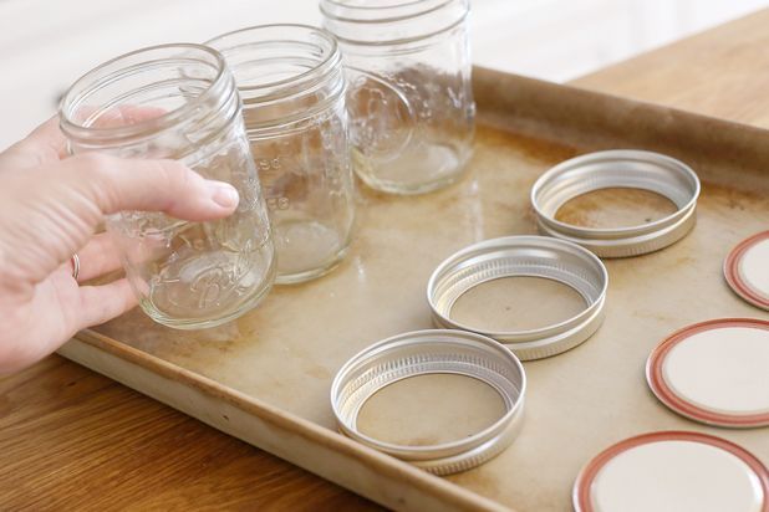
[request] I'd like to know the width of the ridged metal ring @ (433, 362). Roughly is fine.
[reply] 9 cm.
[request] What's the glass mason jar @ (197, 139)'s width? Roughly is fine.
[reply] 8 cm.
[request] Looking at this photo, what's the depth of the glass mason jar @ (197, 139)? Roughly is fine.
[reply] 79 cm.
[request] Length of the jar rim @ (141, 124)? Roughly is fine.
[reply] 8 cm.
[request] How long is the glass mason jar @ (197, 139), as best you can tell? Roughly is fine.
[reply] 14 cm.
